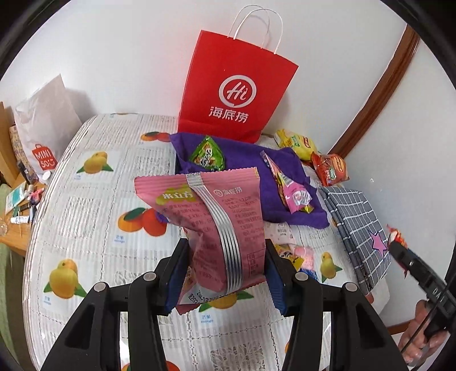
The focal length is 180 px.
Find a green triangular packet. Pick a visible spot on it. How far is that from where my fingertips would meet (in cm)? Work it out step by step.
Where the fingertips would meet: pixel (224, 244), depth ≈ 13.1 cm
Green triangular packet: pixel (208, 154), depth ≈ 34.4 cm
Ahead = object depth - fingertip depth = 34.4 - 13.1 = 21.3 cm
Right of the fingertips ≈ -3.3 cm
Down from the fingertips ≈ -12.3 cm
Distance = √(ahead² + right² + down²) = √(21.3² + (-3.3)² + (-12.3)²) = 24.8 cm
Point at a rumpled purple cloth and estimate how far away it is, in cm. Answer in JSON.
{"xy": [242, 160], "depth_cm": 43.0}
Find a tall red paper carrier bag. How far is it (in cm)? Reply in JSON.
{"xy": [236, 86], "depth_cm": 32.5}
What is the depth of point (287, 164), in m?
0.470
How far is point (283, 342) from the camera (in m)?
0.198
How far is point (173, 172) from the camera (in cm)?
34.1
